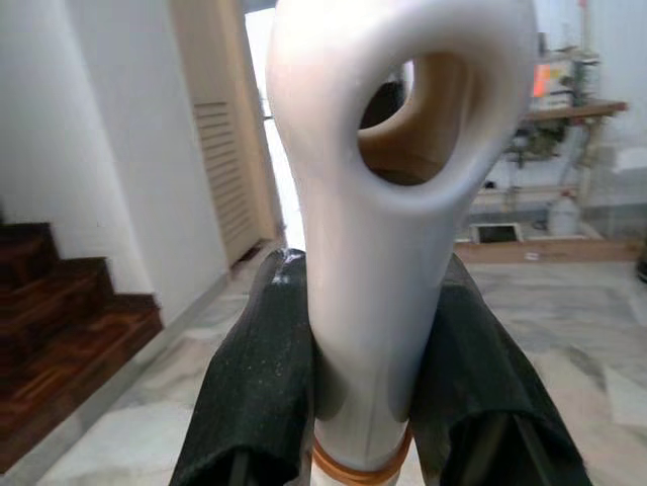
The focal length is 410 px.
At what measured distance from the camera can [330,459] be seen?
0.086 m

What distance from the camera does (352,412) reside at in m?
0.073

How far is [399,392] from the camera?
0.231ft

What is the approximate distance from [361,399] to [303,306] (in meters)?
0.019

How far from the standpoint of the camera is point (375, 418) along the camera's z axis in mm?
74

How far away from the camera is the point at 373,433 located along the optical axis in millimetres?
78

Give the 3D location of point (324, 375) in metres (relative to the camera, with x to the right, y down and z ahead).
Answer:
(-0.001, 0.022, 0.069)

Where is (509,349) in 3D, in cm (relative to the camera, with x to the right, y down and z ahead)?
(2.7, 1.6, 6.1)

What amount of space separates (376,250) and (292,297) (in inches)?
0.80

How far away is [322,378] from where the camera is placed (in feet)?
0.229

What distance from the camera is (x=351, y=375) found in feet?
0.219

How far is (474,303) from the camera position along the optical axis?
0.226 feet

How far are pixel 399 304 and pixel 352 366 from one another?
0.047 ft

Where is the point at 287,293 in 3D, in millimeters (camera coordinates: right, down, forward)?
(-7, 9, 70)

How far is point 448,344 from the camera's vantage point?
6.4 cm

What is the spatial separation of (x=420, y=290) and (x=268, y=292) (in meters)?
0.026
